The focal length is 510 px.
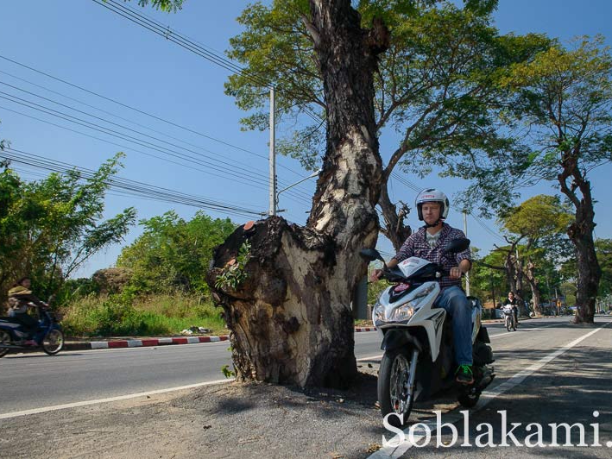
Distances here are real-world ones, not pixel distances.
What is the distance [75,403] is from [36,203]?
1083cm

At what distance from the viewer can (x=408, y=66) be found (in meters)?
15.2

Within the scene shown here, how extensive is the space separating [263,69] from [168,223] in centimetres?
2024

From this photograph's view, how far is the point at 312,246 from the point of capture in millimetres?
4387

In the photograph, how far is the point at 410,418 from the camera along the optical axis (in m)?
3.84

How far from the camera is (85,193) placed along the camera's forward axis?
52.3 feet

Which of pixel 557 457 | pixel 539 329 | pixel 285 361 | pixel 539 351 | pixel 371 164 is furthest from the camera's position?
pixel 539 329

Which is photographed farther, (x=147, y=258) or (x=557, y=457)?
(x=147, y=258)

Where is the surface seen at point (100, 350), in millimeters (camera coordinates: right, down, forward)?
(-5045, 2982, 12617)

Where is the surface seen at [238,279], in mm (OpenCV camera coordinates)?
(-528, 390, 4001)

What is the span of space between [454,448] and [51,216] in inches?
563

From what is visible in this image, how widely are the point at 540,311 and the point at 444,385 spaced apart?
60174mm

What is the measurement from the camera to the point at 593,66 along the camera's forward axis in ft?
66.3

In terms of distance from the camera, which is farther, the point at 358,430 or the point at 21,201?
the point at 21,201

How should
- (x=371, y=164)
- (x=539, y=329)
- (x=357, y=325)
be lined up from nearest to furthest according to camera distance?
(x=371, y=164) < (x=539, y=329) < (x=357, y=325)

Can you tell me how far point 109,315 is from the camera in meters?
16.1

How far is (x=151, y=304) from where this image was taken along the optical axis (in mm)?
21647

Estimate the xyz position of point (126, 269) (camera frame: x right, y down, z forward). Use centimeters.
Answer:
(-1046, 234, 2989)

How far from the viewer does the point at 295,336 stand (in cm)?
428

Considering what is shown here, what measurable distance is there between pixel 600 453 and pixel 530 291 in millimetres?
81746

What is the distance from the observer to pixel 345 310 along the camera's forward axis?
464 cm

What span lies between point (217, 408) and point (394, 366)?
136 centimetres

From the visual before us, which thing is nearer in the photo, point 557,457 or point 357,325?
point 557,457
